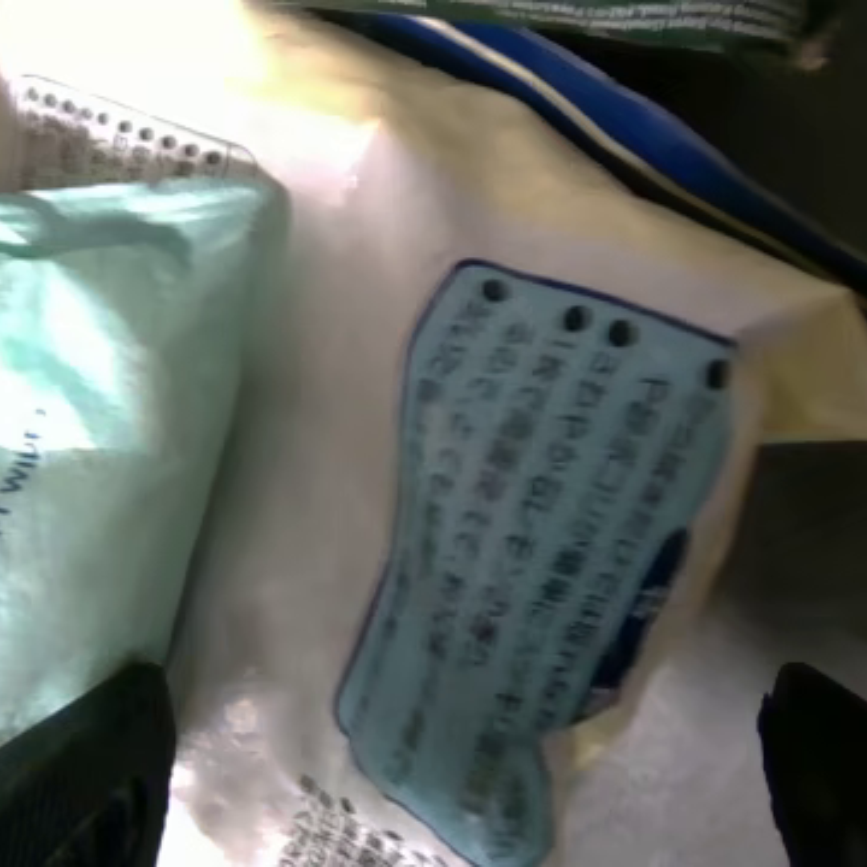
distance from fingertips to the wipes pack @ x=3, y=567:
5.3 centimeters
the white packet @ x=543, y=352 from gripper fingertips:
4.6 centimeters
